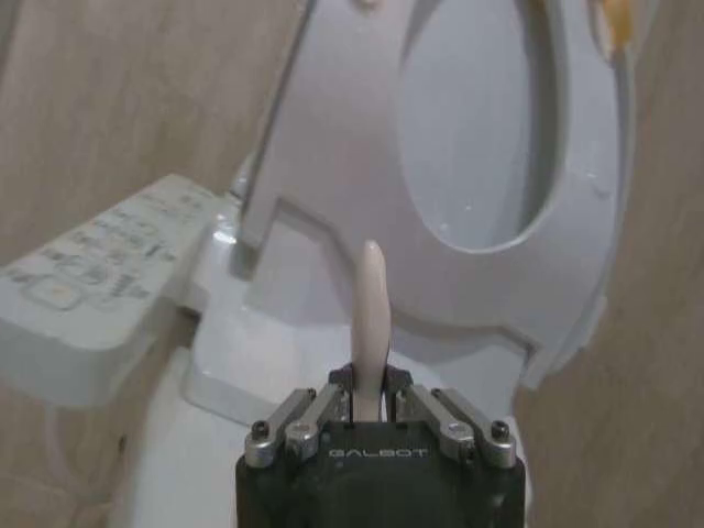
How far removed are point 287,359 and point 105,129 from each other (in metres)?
0.464

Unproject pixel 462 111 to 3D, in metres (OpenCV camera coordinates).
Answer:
(0.130, -0.140, 0.420)

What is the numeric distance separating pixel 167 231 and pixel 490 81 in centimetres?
37.8

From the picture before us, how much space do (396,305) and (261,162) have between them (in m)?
0.169

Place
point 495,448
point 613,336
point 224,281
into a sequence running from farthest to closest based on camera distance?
point 613,336 → point 224,281 → point 495,448

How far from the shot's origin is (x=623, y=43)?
424 millimetres

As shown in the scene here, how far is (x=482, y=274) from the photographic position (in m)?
0.374

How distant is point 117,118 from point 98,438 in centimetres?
42.2

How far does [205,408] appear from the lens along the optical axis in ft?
0.951

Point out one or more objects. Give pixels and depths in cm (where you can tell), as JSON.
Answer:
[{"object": "lid", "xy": [473, 121], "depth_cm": 42.3}, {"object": "white handle", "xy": [371, 309]}]

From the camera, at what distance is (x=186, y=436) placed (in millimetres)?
265

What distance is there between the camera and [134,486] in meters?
0.229

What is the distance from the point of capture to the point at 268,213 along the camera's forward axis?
0.335 metres

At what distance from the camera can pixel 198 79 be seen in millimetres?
592

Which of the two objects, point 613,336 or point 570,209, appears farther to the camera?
point 613,336

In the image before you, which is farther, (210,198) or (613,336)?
(613,336)

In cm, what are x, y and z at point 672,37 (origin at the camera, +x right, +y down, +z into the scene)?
(66.7, -36.2, 73.2)

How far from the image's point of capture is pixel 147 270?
0.246m
